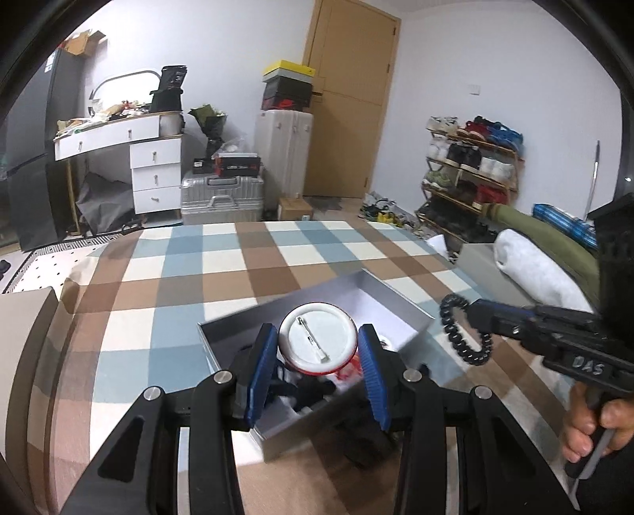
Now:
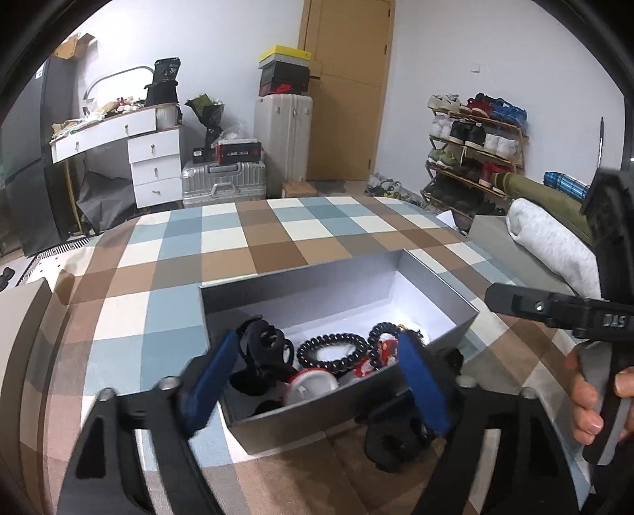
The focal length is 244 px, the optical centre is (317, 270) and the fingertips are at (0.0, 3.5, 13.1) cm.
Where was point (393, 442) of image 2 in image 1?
[367, 443]
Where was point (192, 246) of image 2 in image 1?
[194, 265]
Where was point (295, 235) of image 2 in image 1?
[291, 260]
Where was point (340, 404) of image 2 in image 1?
[322, 415]
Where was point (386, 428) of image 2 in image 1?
[361, 432]
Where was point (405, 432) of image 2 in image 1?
[376, 435]
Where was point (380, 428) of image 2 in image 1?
[355, 432]
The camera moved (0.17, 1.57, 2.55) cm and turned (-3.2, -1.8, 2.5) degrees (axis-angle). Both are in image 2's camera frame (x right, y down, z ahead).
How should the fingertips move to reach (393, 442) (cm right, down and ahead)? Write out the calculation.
In image 1: (367, 443)
Lens distortion: too large to triangulate
Estimated depth ~ 10.9 cm
Right of the camera ~ 4.4 cm
Down from the camera ~ 9.8 cm
From the fingertips = (right, down, depth) - fingertips = (4.4, 9.8, 10.9) - (0.0, 3.5, 13.1) = (4.4, 6.3, -2.2) cm
Between the fingers? no
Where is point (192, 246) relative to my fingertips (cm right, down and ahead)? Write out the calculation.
In image 1: (194, 265)
Lens distortion: noticeable, but triangulation still works here
Without the rotation = (194, 265) rotated by (3.2, 1.8, -2.5) degrees = (203, 257)
Disparity in x = 203 - 192 = 11 px
Pixels from centre = 203 - 317 = -114 px
Depth = (focal length * move right - pixels from centre * move ahead) / disparity = (244 * 0.17 - (-114) * 2.55) / 11 = (41.48 - (-290.7)) / 11 = 332.18 / 11 = 30.2 cm
Right of the camera ~ -17.0 cm
Down from the camera ~ -3.4 cm
From the fingertips = (right, down, depth) - fingertips = (-17.0, -3.4, 30.2) - (0.0, 3.5, 13.1) = (-17.0, -6.9, 17.1) cm
Between the fingers? no
